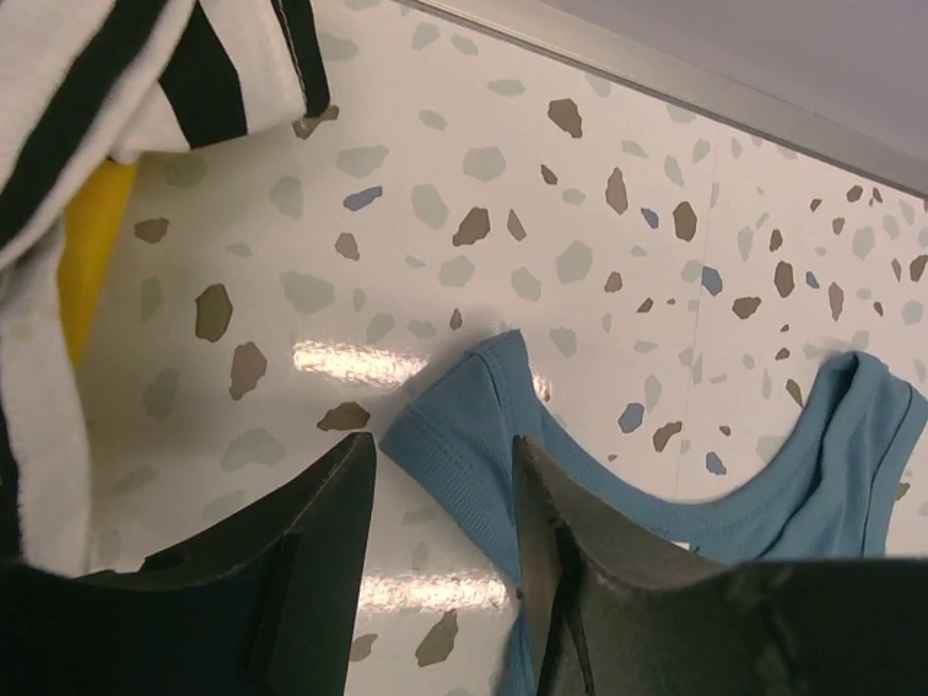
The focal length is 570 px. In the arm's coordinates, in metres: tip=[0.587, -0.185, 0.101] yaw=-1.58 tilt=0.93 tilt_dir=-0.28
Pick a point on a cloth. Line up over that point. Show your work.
Cloth: at (819, 500)
Where the gripper would land: (387, 424)
Offset right in the picture ≈ 0.240 m
Offset up in the picture ≈ -0.050 m
Picture right, in the arm's axes = (cos(yaw), sin(yaw)) = (cos(-1.58), sin(-1.58)) = (-0.009, -1.000)
Picture up, in the arm's axes = (-sin(yaw), cos(yaw)) = (1.000, -0.009)
Move = offset right * picture right + offset up * picture up = 0.240 * (-0.009, -1.000) + (-0.050) * (1.000, -0.009) = (-0.052, -0.240) m
Goal = tip + move = (0.587, -0.185) + (-0.052, -0.240) = (0.535, -0.425) m
Distance to move = sqrt((-0.052)^2 + (-0.240)^2) = 0.246 m
Already lined up (within 0.02 m)? 0.246 >= 0.02, so no
